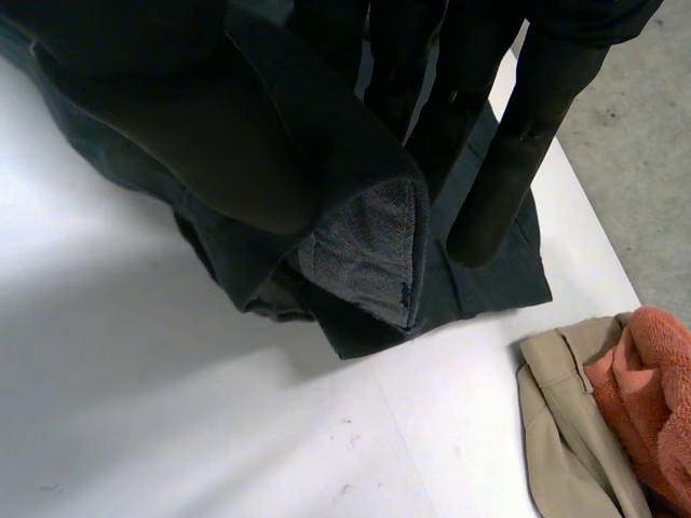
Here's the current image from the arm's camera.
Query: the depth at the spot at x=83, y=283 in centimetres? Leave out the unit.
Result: 18.1
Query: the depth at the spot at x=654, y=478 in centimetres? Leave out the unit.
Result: 29.3
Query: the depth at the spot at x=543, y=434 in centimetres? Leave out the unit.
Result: 32.0
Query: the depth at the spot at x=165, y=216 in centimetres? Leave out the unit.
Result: 21.5
